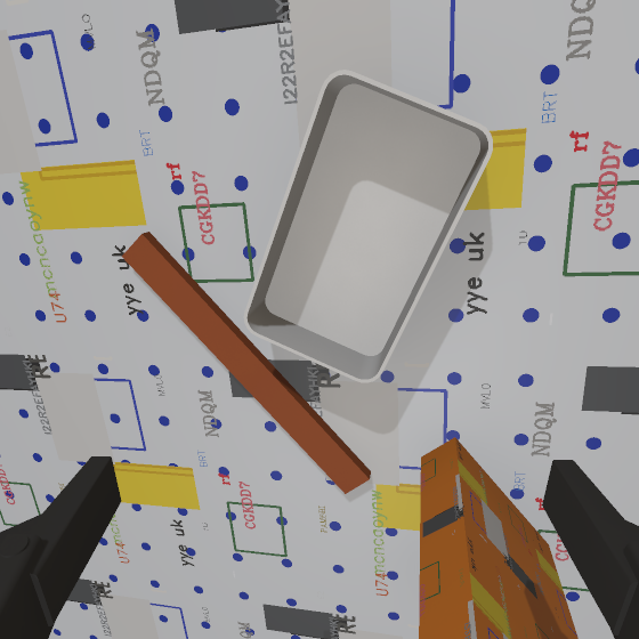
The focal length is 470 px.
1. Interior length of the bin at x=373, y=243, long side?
4.3 in.
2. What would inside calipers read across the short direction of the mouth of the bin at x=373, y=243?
2.5 in.
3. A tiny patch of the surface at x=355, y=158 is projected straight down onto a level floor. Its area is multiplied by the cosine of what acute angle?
0°.
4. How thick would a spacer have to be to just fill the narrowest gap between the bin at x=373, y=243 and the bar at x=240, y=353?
0.7 in.
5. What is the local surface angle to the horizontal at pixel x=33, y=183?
0°.
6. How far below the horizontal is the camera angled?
67°.
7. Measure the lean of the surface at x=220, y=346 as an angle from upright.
90°.
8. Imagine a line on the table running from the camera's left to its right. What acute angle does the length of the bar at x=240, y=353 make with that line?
47°.
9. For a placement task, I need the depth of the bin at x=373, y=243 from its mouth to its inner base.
1.0 in.
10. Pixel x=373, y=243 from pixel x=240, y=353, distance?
3.4 in.
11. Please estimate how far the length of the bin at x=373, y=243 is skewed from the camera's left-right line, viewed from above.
69°.
